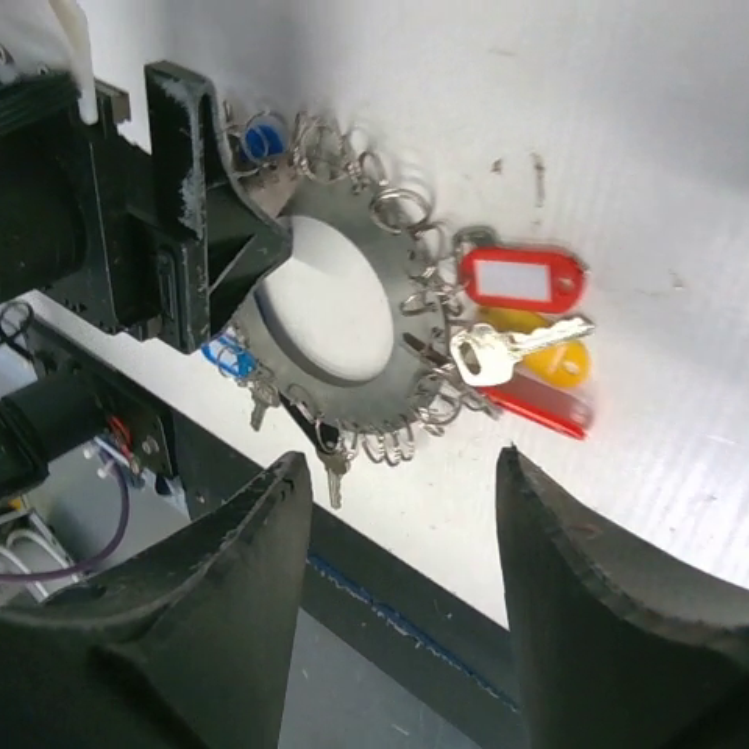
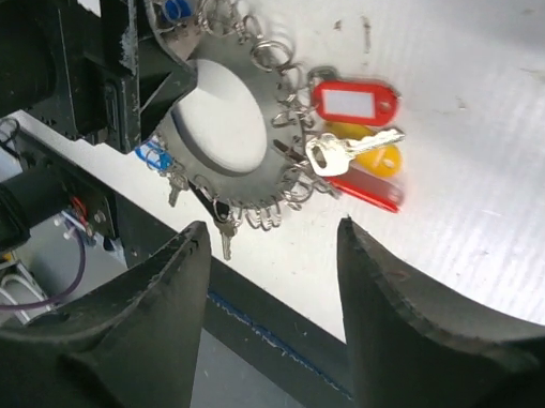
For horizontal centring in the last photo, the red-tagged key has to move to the left.
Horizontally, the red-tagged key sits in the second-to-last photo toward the right.
